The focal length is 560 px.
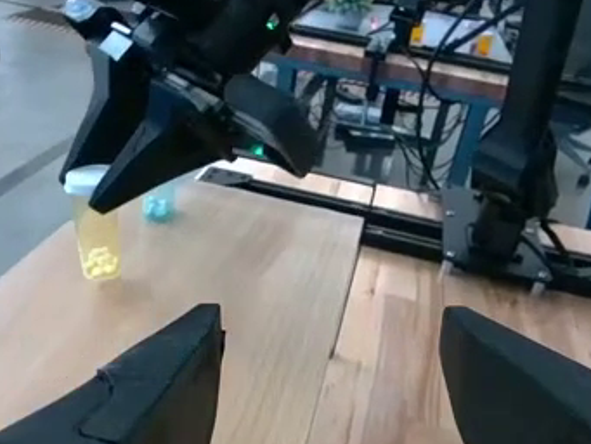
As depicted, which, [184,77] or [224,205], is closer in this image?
[184,77]

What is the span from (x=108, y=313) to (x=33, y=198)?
2.216m

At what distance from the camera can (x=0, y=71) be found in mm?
3558

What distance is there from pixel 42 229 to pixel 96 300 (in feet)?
6.491

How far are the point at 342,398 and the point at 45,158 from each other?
249.7 centimetres

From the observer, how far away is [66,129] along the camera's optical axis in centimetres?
292.3

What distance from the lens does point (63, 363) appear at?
0.872 ft

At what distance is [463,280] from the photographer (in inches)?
25.56

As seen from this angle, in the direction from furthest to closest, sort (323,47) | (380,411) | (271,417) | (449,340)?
(323,47)
(380,411)
(271,417)
(449,340)

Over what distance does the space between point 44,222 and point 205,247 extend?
6.543ft

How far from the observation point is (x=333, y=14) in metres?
1.872

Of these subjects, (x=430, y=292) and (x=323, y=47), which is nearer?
(x=430, y=292)

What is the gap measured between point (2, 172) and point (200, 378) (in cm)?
268.8

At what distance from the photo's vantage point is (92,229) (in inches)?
12.29

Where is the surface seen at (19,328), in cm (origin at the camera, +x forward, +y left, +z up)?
(28.3, 14.1, -5.4)

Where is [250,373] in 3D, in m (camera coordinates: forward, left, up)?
(0.278, 0.023, -0.076)

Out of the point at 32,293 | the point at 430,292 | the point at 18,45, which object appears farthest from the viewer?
the point at 18,45

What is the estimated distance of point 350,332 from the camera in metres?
0.545

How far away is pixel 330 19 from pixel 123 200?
1.658 metres

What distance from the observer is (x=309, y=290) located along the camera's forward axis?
13.59 inches

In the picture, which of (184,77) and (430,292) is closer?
(184,77)

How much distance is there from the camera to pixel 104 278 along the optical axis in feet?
1.071

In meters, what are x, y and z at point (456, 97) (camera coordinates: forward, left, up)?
(1.534, -0.437, 0.336)
